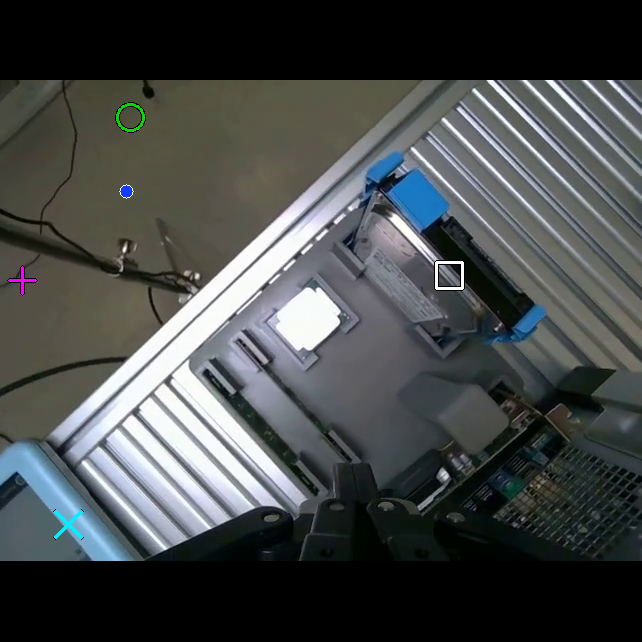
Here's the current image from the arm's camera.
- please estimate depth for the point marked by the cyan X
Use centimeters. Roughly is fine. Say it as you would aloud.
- Thirty-one centimetres.
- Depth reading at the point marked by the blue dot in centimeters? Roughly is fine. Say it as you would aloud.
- One hundred twenty-two centimetres.
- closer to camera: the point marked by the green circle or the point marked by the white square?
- The point marked by the white square.
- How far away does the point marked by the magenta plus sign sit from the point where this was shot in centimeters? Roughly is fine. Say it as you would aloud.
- One hundred twenty-two centimetres.
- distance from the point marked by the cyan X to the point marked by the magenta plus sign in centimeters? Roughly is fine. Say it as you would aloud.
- One hundred twenty-one centimetres.
